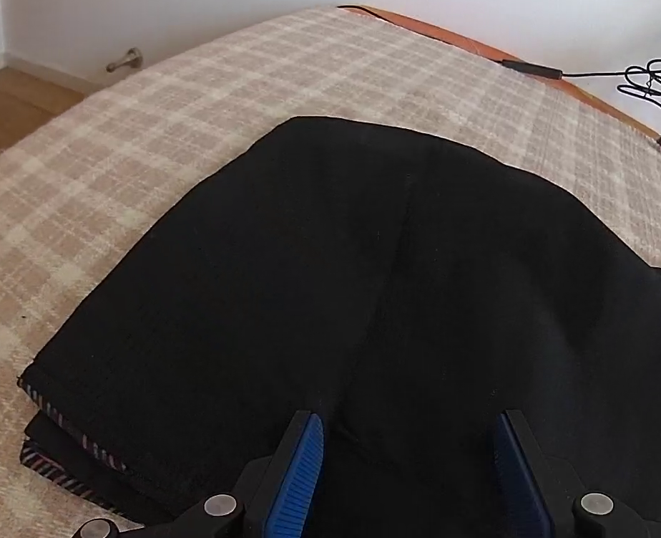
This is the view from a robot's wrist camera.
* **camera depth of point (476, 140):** 0.27 m.
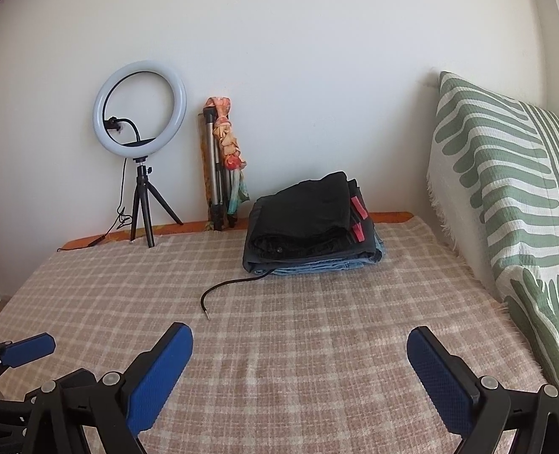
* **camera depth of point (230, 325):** 0.35 m.
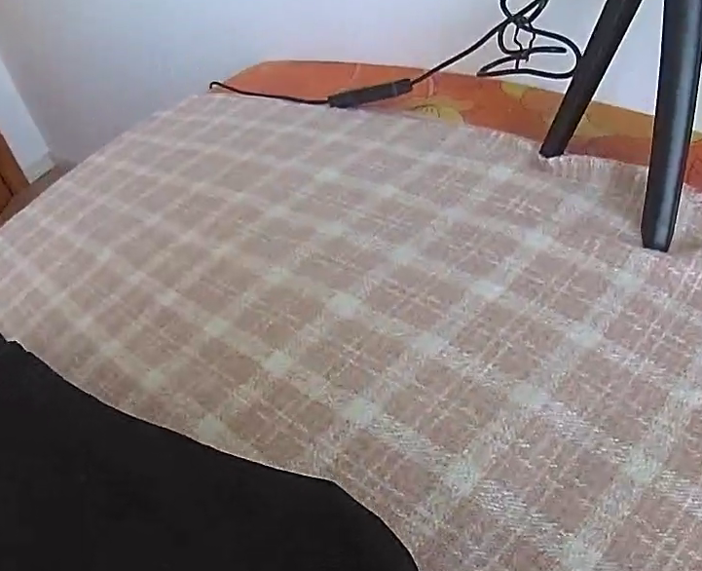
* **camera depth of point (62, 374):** 0.29 m.
